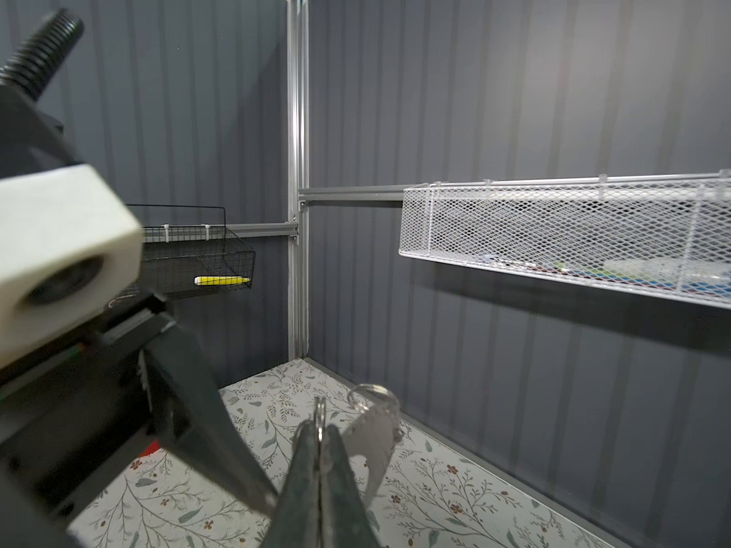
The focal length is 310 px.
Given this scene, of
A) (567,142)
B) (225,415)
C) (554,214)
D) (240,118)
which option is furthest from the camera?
(240,118)

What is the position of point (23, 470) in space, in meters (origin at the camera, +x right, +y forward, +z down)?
(-0.112, 0.086, 0.061)

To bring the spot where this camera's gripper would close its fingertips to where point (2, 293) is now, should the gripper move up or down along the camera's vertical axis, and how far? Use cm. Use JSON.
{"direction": "up", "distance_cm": 4.5}

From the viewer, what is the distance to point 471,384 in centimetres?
63.4

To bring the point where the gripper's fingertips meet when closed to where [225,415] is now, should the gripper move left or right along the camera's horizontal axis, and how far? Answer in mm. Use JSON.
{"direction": "left", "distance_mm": 42}

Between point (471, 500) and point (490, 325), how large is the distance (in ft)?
0.87

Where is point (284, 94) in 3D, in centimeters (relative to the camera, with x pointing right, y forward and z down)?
(-23.0, 82.4, -47.1)

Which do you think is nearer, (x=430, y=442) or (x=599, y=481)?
(x=599, y=481)

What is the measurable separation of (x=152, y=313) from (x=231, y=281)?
51.6 cm

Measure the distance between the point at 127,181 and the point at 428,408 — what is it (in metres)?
0.79

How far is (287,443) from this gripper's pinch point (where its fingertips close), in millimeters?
578

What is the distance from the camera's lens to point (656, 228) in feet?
1.27

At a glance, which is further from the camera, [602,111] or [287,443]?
[287,443]

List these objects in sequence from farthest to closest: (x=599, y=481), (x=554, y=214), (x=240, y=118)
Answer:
(x=240, y=118), (x=599, y=481), (x=554, y=214)

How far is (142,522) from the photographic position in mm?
410

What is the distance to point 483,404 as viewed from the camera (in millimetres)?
624

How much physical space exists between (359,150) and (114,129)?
0.52m

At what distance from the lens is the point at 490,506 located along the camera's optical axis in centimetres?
51.6

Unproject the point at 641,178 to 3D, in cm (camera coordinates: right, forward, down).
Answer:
(30.9, 40.0, -10.3)

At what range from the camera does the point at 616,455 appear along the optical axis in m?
0.51

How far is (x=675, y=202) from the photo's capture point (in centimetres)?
38.0

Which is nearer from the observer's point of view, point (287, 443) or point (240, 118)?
point (287, 443)

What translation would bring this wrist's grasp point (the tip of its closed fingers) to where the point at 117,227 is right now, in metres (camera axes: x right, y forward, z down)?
(-0.040, -0.033, -0.058)

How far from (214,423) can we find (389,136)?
0.67 m

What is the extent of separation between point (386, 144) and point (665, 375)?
568 millimetres

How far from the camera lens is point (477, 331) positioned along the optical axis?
2.015 ft

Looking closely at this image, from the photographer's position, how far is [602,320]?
49.4cm
